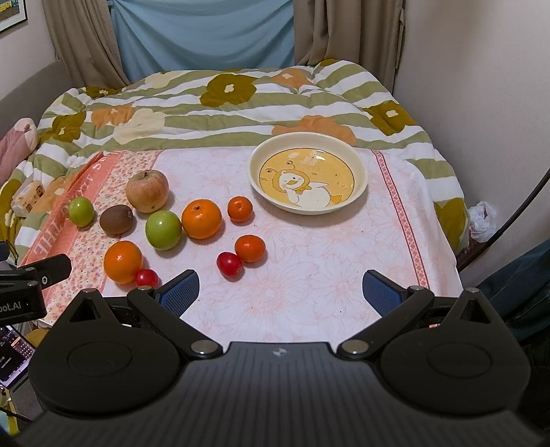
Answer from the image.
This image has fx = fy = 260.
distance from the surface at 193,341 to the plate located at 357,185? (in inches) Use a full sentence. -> The plate located at 357,185 lies at a distance from the surface at 193,341 of about 15.2 in.
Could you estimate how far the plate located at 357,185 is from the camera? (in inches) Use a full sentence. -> The plate located at 357,185 is at a depth of 16.0 in.
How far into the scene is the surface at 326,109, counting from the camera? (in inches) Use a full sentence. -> Looking through the camera, the surface at 326,109 is about 35.8 in away.
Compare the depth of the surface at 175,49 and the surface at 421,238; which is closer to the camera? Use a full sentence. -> Looking at the surface at 175,49 and the surface at 421,238, the camera sits closer to the surface at 421,238.
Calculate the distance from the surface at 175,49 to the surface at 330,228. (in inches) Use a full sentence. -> A string stretched from the surface at 175,49 to the surface at 330,228 would measure 62.4 in.
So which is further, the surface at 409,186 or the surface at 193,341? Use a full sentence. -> Depth comparison of the surface at 409,186 and the surface at 193,341: the farther is the surface at 409,186.
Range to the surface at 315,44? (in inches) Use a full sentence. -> The photo places the surface at 315,44 at a depth of 43.8 in.
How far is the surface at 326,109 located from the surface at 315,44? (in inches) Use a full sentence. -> Between the surface at 326,109 and the surface at 315,44, the distance is 20.7 in.
